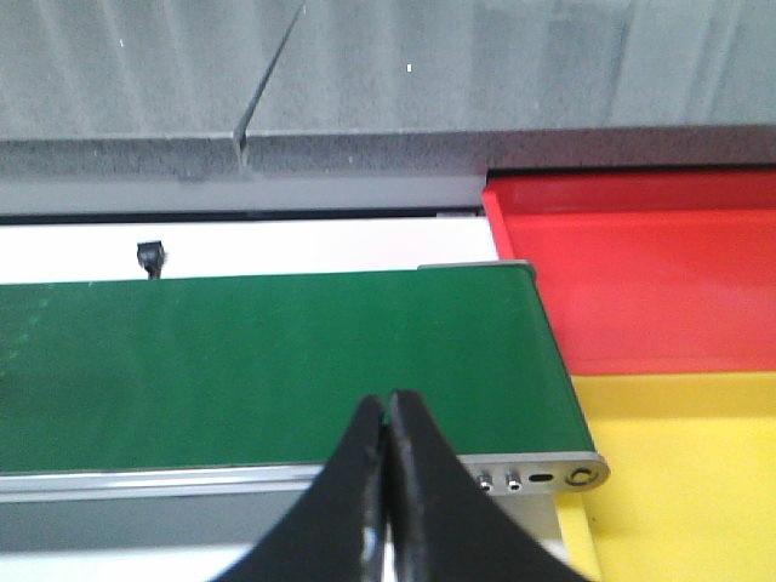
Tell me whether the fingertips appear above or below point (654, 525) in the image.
above
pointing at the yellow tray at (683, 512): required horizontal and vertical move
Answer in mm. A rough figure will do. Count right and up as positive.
(160, -167)
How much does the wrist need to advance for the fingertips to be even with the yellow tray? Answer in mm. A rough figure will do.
169
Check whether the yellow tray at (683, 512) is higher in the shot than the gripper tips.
no
